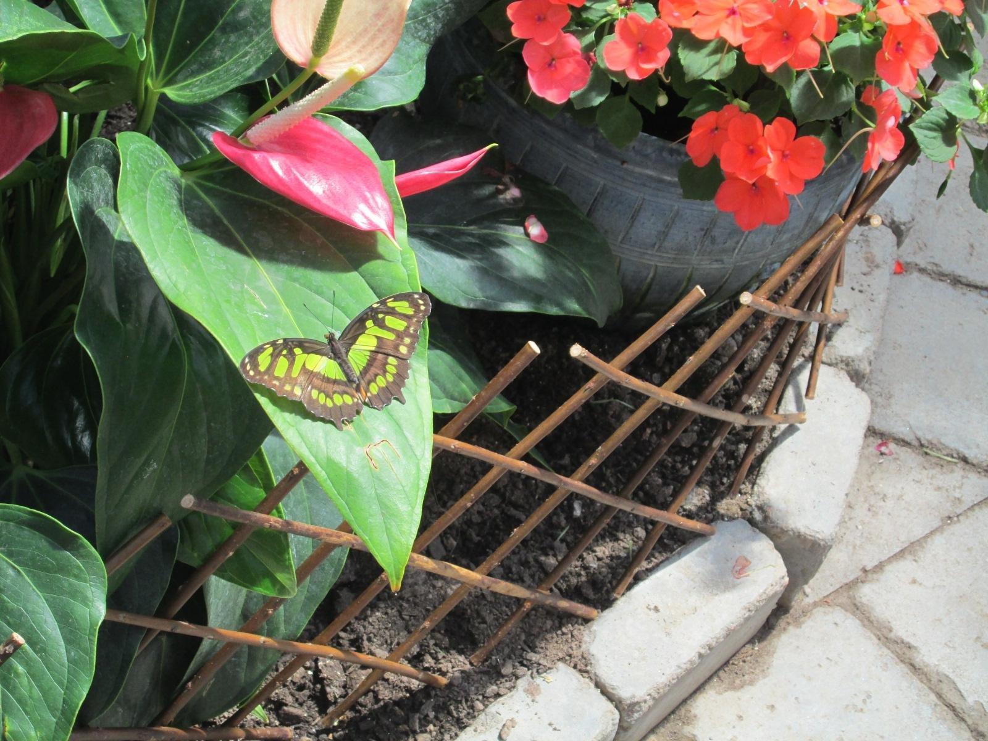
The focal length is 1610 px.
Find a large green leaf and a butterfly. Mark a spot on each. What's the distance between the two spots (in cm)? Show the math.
Large green leaf: at (291, 296), depth ≈ 68.5 cm
Butterfly: at (345, 360), depth ≈ 67.5 cm
Difference across the image ≈ 3.7 cm
Depth difference = 68.5 - 67.5 = 1.0 cm
Distance = sqrt(difference across the image^2 + depth difference^2) = sqrt(3.7^2 + 1.0^2) = 3.8 cm
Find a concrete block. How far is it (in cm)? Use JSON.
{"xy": [810, 472], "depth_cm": 113.0}
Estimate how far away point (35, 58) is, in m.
0.70
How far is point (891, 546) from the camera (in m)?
1.20
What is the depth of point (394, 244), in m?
0.69
